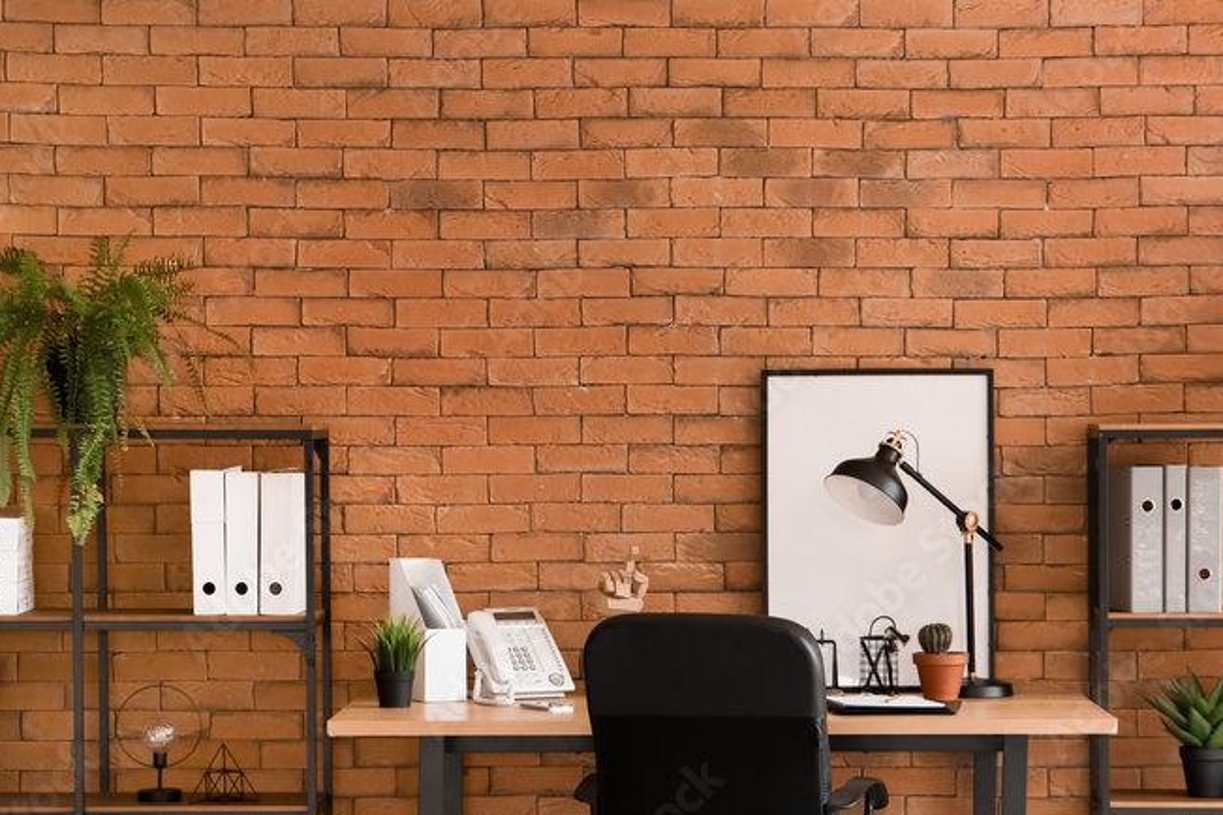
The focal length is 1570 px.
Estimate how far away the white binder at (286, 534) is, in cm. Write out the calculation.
Edge pixels: (283, 472), (282, 614)
Physical size ≈ 36.0 cm
Apparent size = √((283 - 282)² + (614 - 472)²) = 142 px
Distance from the camera = focal length · physical size / apparent size = 1570 · 36.0 / 142 = 398.0 cm
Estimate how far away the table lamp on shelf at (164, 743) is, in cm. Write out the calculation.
Edge pixels: (162, 682), (162, 802)
Physical size ≈ 32.9 cm
Apparent size = 802 - 682 = 120 px
Distance from the camera = focal length · physical size / apparent size = 1570 · 32.9 / 120 = 430.4 cm
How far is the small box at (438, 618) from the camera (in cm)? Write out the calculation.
Edge pixels: (426, 558), (430, 702)
Physical size ≈ 36.6 cm
Apparent size = √((430 - 426)² + (702 - 558)²) = 144 px
Distance from the camera = focal length · physical size / apparent size = 1570 · 36.6 / 144 = 399.0 cm
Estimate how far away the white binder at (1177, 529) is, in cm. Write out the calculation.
Edge pixels: (1176, 464), (1176, 612)
Physical size ≈ 37.8 cm
Apparent size = 612 - 464 = 148 px
Distance from the camera = focal length · physical size / apparent size = 1570 · 37.8 / 148 = 401.0 cm
